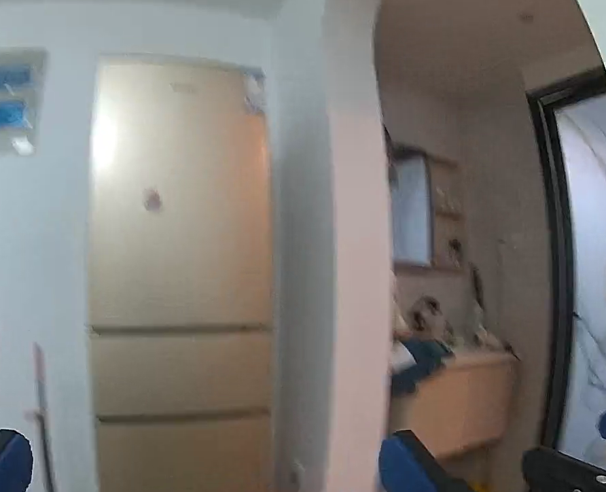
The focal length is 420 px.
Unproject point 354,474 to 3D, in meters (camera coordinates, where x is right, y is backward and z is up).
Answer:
(0.228, -1.370, -0.820)

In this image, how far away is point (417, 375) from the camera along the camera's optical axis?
1467 millimetres

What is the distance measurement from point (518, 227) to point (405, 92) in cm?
96.1

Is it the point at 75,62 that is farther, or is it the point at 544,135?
the point at 544,135

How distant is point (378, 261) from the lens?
1.486 metres

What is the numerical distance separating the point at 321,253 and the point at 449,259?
40.57 inches

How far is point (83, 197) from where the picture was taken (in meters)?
1.463

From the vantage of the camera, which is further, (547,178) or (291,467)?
(547,178)

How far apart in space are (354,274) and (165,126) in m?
0.778

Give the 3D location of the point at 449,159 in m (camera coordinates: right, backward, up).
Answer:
(0.866, -2.307, 0.517)

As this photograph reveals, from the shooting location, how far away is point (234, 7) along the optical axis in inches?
72.46

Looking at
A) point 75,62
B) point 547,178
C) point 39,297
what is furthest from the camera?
point 547,178

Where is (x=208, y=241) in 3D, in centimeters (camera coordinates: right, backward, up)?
(-26.2, -115.0, 1.4)

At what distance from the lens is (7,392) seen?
1226 millimetres

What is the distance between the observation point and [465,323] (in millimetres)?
2224

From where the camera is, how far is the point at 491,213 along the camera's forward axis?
2.235 m

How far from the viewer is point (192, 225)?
1.134 m

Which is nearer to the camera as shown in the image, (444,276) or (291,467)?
(291,467)

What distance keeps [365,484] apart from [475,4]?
2109mm

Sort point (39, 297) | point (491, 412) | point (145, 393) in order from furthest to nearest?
1. point (491, 412)
2. point (39, 297)
3. point (145, 393)

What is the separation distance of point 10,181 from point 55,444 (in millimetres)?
1079

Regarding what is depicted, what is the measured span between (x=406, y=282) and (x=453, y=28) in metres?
1.319

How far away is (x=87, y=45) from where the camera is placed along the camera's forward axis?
5.050 ft
